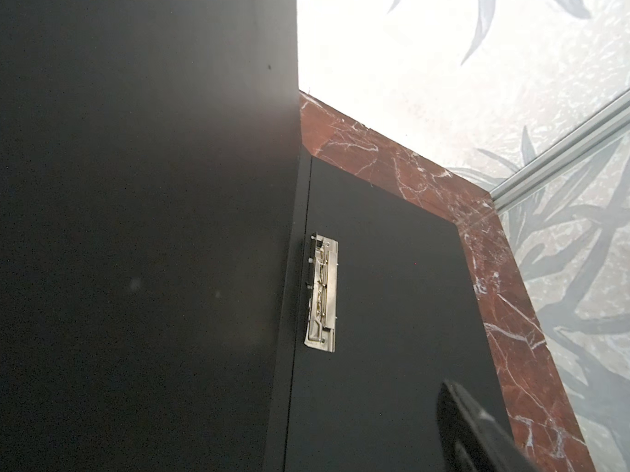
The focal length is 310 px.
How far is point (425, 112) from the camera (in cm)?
48.4
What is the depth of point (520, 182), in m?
0.56
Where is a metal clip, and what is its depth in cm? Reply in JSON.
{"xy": [321, 294], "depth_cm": 25.7}
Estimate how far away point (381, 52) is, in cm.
41.9
